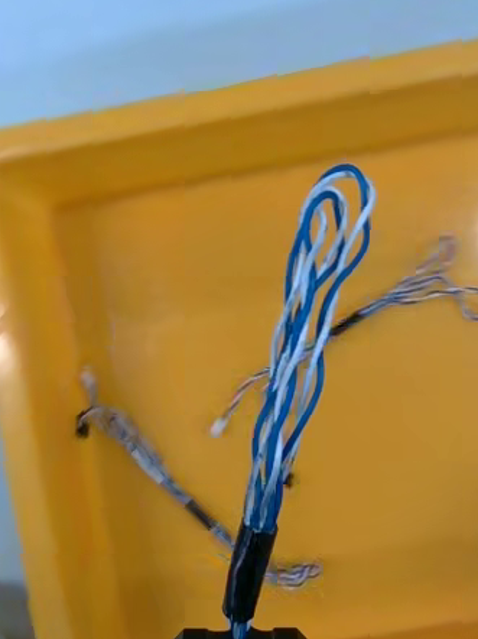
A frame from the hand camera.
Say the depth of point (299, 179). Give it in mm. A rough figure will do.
320 millimeters
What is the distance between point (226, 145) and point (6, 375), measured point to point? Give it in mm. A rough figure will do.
149 millimeters
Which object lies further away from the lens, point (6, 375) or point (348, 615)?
point (348, 615)
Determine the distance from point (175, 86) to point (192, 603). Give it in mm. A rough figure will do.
290 millimeters
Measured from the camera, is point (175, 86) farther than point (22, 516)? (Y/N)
Y
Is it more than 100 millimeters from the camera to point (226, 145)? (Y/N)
Y
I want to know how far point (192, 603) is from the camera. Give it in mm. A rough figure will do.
307 millimeters
